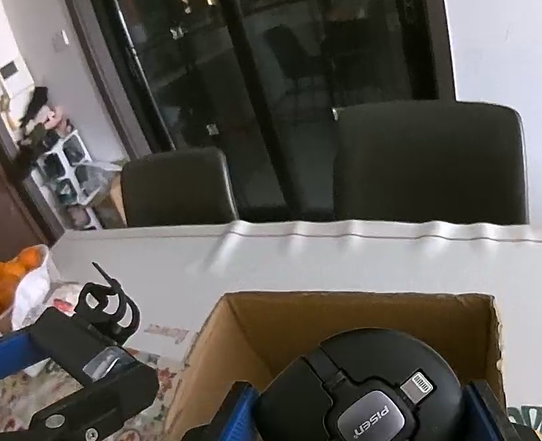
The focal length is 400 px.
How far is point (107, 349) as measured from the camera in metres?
0.142

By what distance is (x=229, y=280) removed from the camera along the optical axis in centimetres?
63.2

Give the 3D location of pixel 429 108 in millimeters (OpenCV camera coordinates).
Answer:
(282, -217, 693)

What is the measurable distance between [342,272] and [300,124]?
121.9cm

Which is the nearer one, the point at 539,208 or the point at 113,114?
the point at 539,208

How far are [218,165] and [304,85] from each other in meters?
0.899

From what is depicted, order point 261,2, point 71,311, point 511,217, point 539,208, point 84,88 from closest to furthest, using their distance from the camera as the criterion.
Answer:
point 511,217 < point 71,311 < point 539,208 < point 261,2 < point 84,88

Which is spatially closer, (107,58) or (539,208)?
(539,208)

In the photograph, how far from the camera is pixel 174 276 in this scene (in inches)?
27.49

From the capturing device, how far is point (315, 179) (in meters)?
1.818

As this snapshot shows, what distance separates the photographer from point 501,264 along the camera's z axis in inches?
18.45

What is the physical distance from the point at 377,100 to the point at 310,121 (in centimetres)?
30.3

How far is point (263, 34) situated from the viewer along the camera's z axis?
1.493 meters

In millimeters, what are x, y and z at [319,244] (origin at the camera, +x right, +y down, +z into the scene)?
(77, 37, 632)

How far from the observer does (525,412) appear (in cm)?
30.3

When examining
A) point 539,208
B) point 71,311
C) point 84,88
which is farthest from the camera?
point 84,88

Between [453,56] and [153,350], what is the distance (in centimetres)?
118.9

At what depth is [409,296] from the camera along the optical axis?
11.33 inches

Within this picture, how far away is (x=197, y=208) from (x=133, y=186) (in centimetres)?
22.5

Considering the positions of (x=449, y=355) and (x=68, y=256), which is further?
(x=68, y=256)

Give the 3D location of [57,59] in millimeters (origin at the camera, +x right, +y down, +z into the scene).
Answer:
(-1178, -885, 1838)

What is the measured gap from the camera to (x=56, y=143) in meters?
1.963

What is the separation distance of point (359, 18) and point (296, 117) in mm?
509
